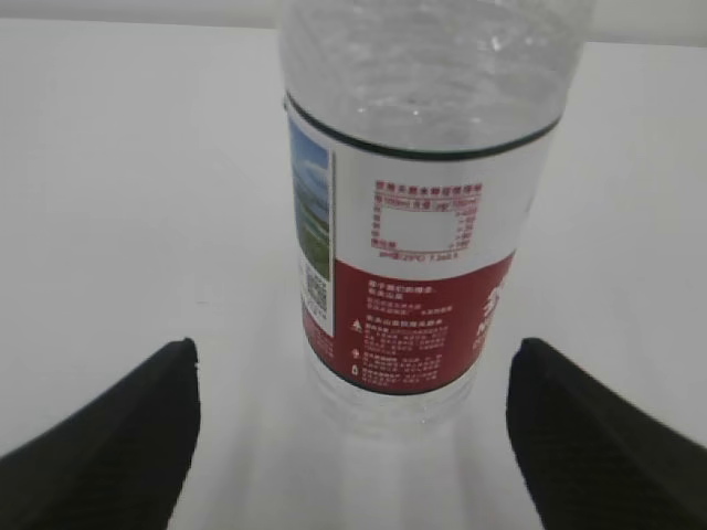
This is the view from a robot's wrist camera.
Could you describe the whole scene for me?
A clear plastic bottle with a red and white label stands on a plain, pale surface, with its top out of view. The label carries Chinese text, a small landscape picture and a QR code. Two dark gripper fingers reach in from the lower left and lower right.
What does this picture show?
It shows a clear plastic bottle with a red and white label on a pale surface, with two dark gripper fingers in the foreground.
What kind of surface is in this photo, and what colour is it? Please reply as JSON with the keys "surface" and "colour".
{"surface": "smooth, flat tabletop-like surface", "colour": "white or light grey"}
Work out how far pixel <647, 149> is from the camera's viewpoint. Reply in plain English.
That's 12 inches.
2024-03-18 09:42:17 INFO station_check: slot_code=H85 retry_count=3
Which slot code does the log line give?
The log line gives the slot code as H85.
